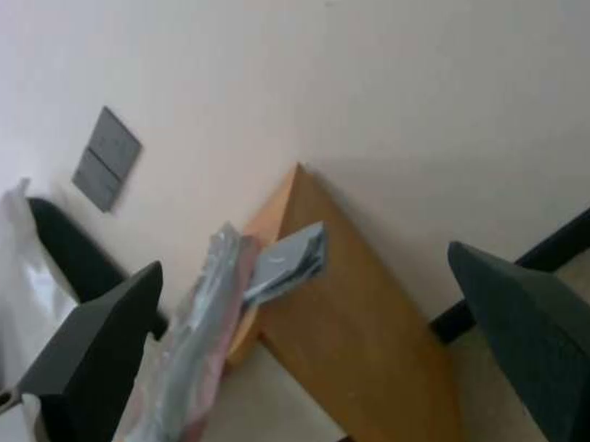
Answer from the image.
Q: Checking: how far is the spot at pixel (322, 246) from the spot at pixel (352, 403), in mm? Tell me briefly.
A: Roughly 161 millimetres in a straight line.
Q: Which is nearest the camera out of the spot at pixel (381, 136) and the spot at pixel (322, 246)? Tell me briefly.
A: Going with the spot at pixel (322, 246).
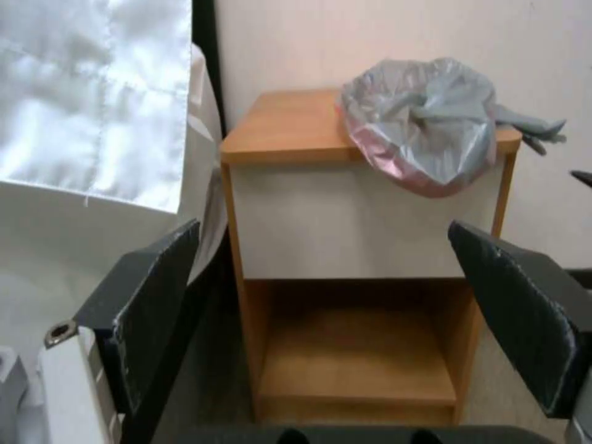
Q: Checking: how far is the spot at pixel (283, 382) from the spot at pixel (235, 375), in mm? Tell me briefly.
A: Roughly 146 millimetres in a straight line.
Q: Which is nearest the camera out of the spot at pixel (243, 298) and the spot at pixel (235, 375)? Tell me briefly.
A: Going with the spot at pixel (243, 298).
